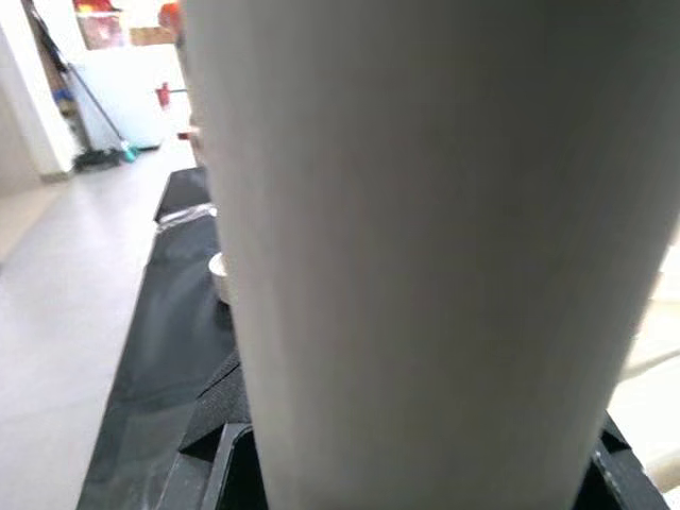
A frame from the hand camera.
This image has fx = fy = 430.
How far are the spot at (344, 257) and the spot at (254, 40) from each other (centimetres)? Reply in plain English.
Estimated: 2.4 centimetres.

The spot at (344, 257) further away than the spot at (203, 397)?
no

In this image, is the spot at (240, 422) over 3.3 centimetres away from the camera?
yes

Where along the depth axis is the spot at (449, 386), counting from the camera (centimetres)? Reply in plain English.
It's roughly 5.1 centimetres from the lens.

